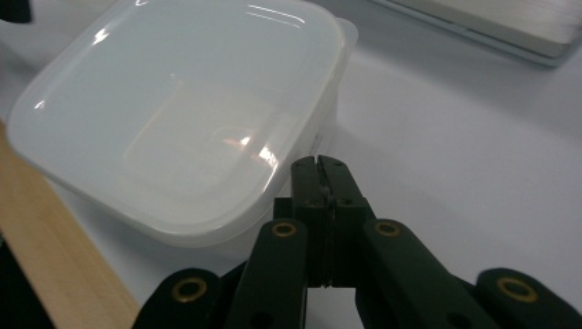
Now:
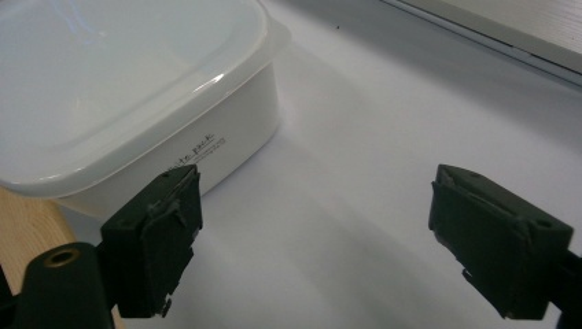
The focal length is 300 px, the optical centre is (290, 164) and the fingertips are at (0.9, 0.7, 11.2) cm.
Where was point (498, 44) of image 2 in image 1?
[442, 22]
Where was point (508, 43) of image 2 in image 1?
[450, 20]
